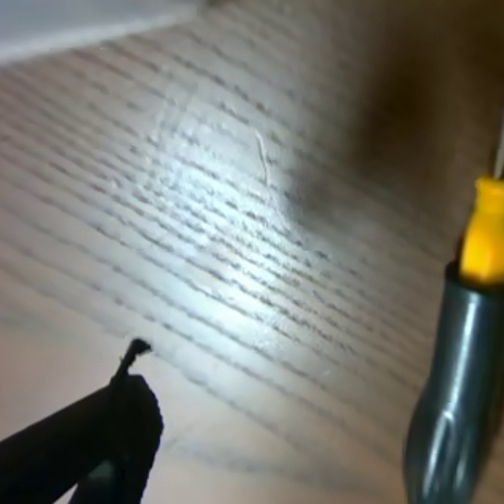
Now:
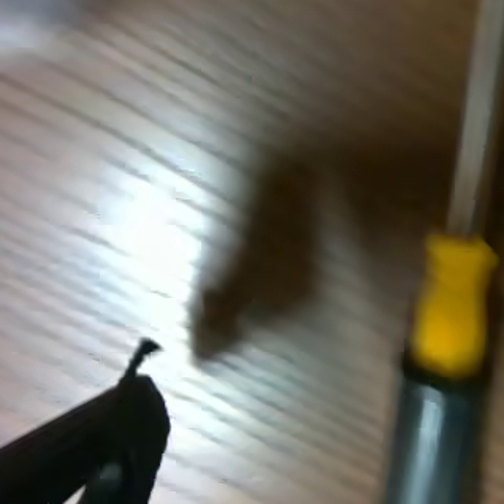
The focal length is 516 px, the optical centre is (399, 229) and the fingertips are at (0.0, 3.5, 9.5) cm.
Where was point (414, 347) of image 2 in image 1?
[458, 264]
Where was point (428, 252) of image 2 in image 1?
[476, 189]
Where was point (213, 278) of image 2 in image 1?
[294, 203]
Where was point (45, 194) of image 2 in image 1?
[167, 132]
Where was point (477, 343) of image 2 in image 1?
out of view
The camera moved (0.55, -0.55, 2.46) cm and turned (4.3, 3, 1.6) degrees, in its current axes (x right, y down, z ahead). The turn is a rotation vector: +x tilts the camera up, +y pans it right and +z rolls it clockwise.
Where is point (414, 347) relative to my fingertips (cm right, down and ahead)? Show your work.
Match in image 1: (458, 264)
Lens distortion: small
Without the rotation = (458, 264) rotated by (-4.3, -3, -1.6) degrees = (433, 302)
Shift in y = 302 - 347 = -45 px
Pixels from centre = 302 - 229 = 73 px
Depth = (focal length * move down - pixels from centre * move ahead) / shift = (516 * (-0.55) - 73 * 2.46) / (-45) = (-283.8 - 179.58) / (-45) = -463.38 / (-45) = 10.3 cm
Right of the camera = (x - centre x) * depth / focal length = (414 - 399) * 10.3 / 516 = 0.3 cm
Down from the camera = (y - centre y) * depth / focal length = (347 - 229) * 10.3 / 516 = 2.4 cm
Offset = (right, down, depth) - fingertips = (0.3, 2.4, 10.3) - (0.0, 3.5, 9.5) = (0.3, -1.1, 0.8) cm
Is that point where the fingertips would close? maybe
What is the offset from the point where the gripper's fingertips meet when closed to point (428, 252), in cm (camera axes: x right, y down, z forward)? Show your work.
Match in image 1: (476, 189)
Lens distortion: small
Without the rotation = (476, 189) rotated by (-4.3, -3, -1.6) degrees = (448, 226)
Shift in y = 226 - 252 = -26 px
Pixels from centre = 226 - 229 = -3 px
Depth = (focal length * move down - pixels from centre * move ahead) / shift = (516 * (-0.55) - (-3) * 2.46) / (-26) = (-283.8 - (-7.38)) / (-26) = -276.42 / (-26) = 10.6 cm
Right of the camera = (x - centre x) * depth / focal length = (428 - 399) * 10.6 / 516 = 0.6 cm
Down from the camera = (y - centre y) * depth / focal length = (252 - 229) * 10.6 / 516 = 0.5 cm
Offset = (right, down, depth) - fingertips = (0.6, 0.5, 10.6) - (0.0, 3.5, 9.5) = (0.6, -3.0, 1.1) cm
Is that point where the fingertips would close? no
